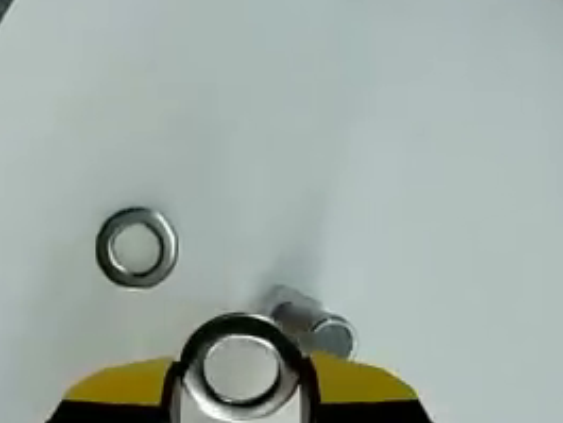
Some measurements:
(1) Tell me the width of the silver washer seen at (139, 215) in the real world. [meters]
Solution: 0.037 meters
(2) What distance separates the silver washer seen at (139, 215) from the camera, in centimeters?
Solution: 20.0 centimeters
